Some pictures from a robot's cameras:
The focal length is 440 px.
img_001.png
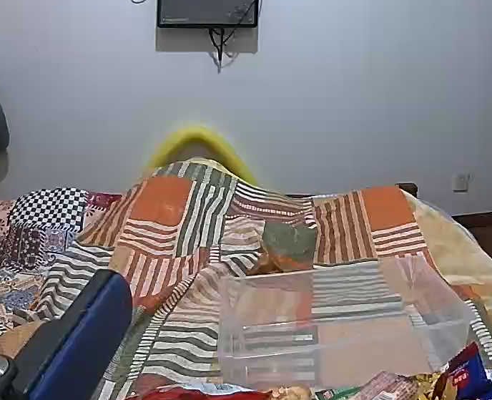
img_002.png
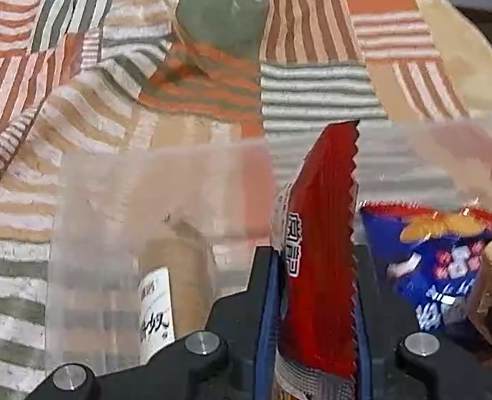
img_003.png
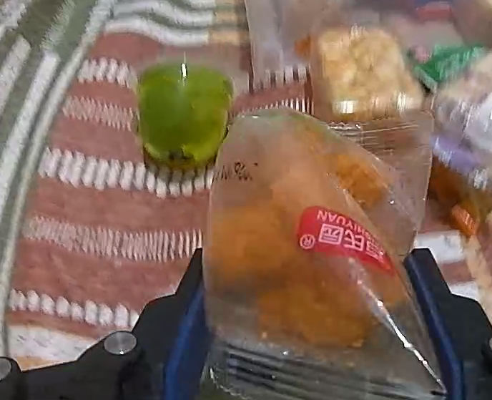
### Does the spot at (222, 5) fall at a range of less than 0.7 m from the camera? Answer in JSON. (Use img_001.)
{"answer": false}

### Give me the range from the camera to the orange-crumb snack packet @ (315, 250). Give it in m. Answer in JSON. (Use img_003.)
{"answer_m": 0.08}

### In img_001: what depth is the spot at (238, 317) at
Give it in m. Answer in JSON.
{"answer_m": 0.58}

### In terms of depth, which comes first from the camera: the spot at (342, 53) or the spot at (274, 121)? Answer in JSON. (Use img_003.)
{"answer": "spot at (274, 121)"}

